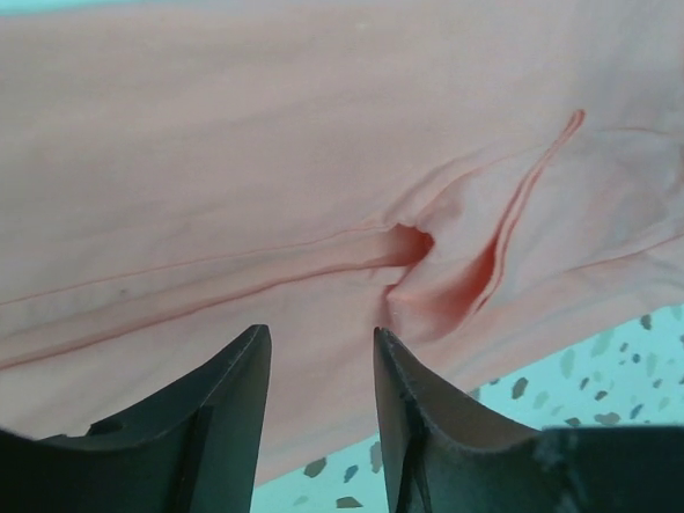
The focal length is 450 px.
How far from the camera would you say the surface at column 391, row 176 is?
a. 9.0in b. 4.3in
a
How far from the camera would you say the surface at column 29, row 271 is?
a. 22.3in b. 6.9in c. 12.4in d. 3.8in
b
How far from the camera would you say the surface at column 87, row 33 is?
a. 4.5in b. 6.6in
b
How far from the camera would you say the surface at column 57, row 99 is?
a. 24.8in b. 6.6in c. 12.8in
b
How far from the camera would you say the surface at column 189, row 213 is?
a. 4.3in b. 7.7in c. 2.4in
b
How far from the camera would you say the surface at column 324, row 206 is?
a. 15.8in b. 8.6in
b
